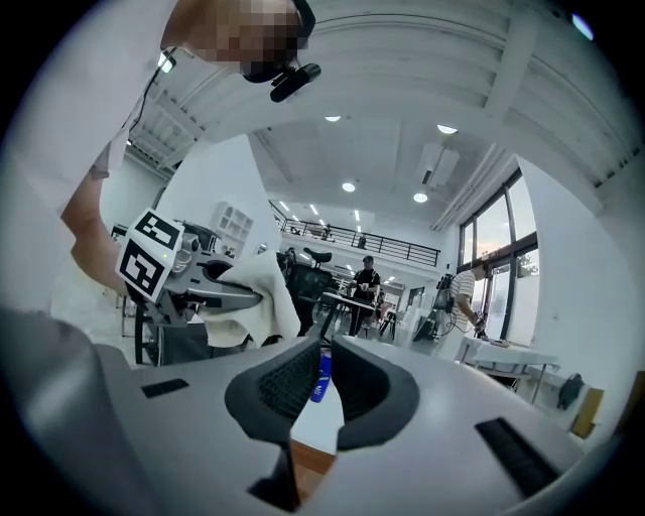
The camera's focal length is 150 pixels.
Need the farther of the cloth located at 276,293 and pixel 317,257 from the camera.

pixel 317,257

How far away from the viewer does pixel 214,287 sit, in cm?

18

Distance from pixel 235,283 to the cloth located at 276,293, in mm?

69

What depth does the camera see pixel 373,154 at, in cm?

476

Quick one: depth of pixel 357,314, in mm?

2171

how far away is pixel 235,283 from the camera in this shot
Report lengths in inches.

8

